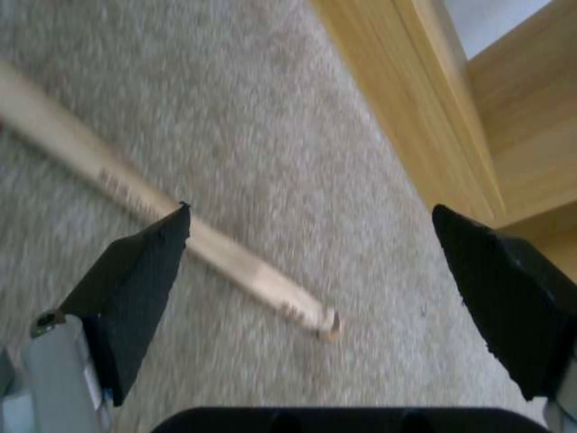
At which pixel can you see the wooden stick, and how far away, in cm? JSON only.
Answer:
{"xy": [207, 243], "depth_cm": 14.5}

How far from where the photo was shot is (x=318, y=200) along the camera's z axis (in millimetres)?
248

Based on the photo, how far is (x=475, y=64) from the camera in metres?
0.646

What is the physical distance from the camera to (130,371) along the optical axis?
0.075 meters

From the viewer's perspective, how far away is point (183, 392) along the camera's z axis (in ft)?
0.435

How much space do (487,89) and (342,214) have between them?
508mm

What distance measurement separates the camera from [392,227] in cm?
34.4

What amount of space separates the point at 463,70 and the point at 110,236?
62.5 cm

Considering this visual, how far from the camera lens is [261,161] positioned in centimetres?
21.0

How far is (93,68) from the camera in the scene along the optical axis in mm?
143

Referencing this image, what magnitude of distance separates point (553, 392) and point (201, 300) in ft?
0.446

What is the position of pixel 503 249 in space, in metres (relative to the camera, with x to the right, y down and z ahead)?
(0.062, 0.007, 0.084)

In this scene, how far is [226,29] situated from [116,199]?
0.447 feet

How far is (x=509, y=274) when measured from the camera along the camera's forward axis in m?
0.082

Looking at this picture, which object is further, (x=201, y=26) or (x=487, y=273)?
(x=201, y=26)

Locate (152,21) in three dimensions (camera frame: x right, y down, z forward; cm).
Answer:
(-8.2, -8.7, 17.4)

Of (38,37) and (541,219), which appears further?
(541,219)

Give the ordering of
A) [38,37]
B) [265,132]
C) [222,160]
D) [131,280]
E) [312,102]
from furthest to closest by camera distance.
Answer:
[312,102]
[265,132]
[222,160]
[38,37]
[131,280]
